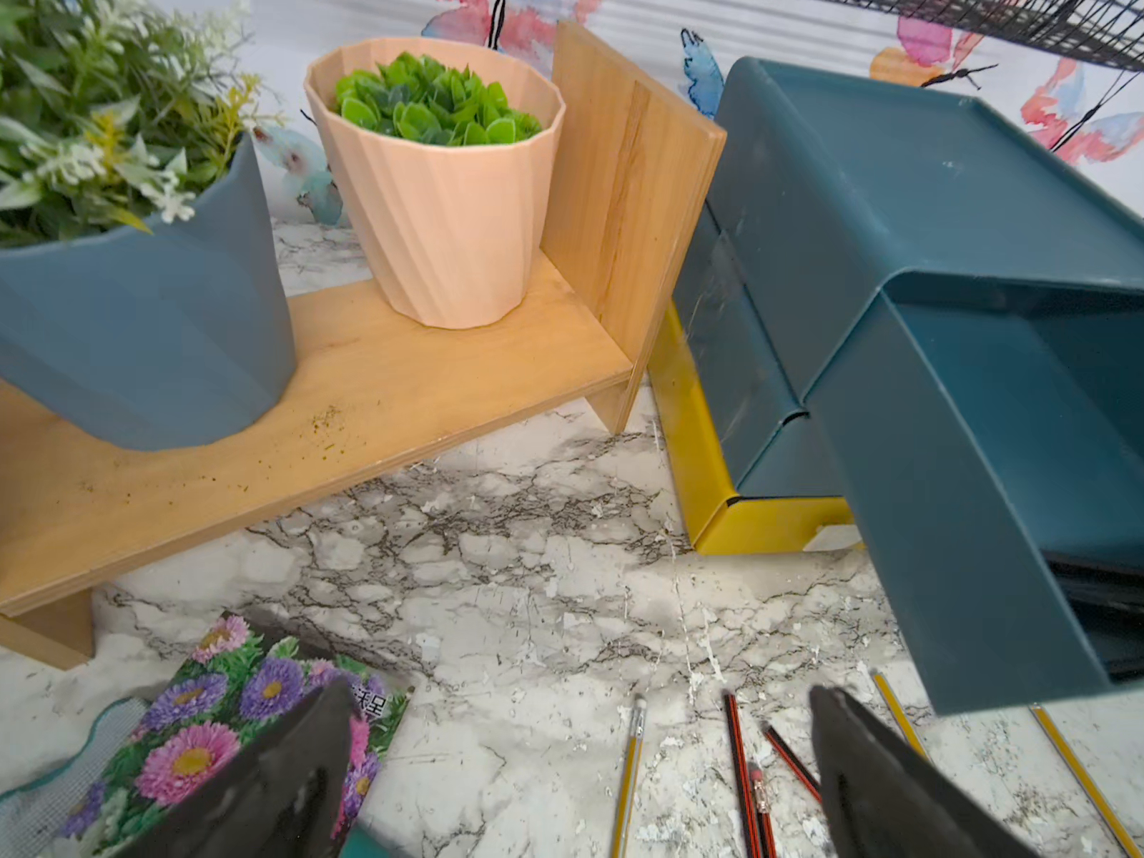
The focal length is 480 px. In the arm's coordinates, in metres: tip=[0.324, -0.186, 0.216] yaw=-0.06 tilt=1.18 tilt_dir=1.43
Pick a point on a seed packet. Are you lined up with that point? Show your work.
Seed packet: at (218, 713)
Going straight down, the gripper lands at: (501, 811)
Gap right in the picture: about -0.143 m
Gap up in the picture: about 0.032 m
Picture right, in the arm's axes = (cos(yaw), sin(yaw)) = (cos(-0.06), sin(-0.06)) = (0.998, -0.060)
Picture up, in the arm's axes = (-sin(yaw), cos(yaw)) = (0.060, 0.998)
Move = gap right * picture right + gap up * picture up = -0.143 * (0.998, -0.060) + 0.032 * (0.060, 0.998) = (-0.141, 0.041) m
New position = tip + move = (0.324, -0.186) + (-0.141, 0.041) = (0.183, -0.145) m
Distance to move = sqrt((-0.141)^2 + 0.041^2) = 0.147 m
Lined up (within 0.02 m)? 0.147 >= 0.02, so no
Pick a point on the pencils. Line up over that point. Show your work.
Pencils: at (630, 766)
Going straight down, the gripper lands at: (501, 811)
Gap right in the picture: about 0.068 m
Gap up in the picture: about 0.019 m
Picture right, in the arm's axes = (cos(yaw), sin(yaw)) = (cos(-0.06), sin(-0.06)) = (0.998, -0.060)
Picture up, in the arm's axes = (-sin(yaw), cos(yaw)) = (0.060, 0.998)
Move = gap right * picture right + gap up * picture up = 0.068 * (0.998, -0.060) + 0.019 * (0.060, 0.998) = (0.069, 0.015) m
New position = tip + move = (0.324, -0.186) + (0.069, 0.015) = (0.393, -0.171) m
Distance to move = sqrt(0.069^2 + 0.015^2) = 0.071 m
Already lined up (within 0.02 m)? 0.071 >= 0.02, so no
